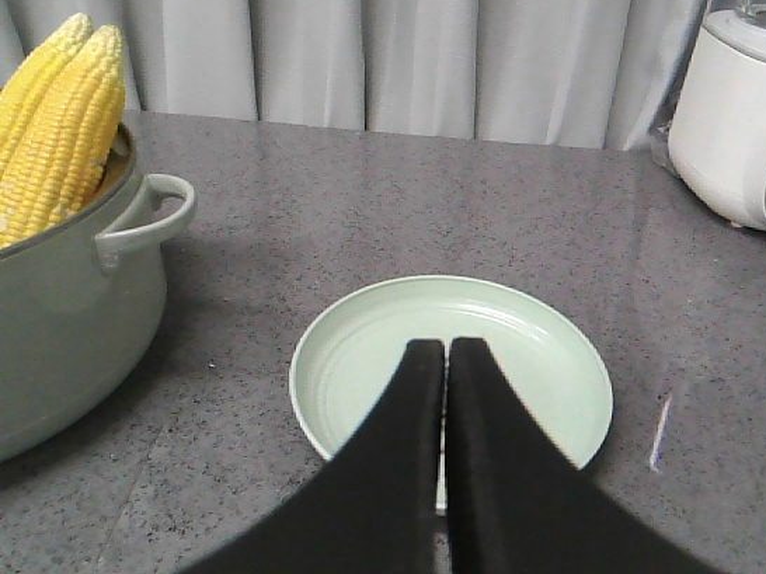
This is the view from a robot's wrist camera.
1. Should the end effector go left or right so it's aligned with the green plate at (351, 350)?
Left.
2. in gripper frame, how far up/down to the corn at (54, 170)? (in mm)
42 millimeters down.
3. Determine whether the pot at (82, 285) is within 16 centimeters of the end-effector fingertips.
No.
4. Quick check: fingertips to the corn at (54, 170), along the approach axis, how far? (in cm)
26.7 centimeters.
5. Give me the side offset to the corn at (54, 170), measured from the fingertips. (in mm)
218 millimeters to the left.
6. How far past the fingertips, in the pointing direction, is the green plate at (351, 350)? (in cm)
29.7 centimeters.
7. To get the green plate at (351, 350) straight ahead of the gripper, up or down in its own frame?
Down.
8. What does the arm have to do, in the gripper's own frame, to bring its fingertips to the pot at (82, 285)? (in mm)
189 millimeters to the left, then 89 millimeters down, then 221 millimeters forward.
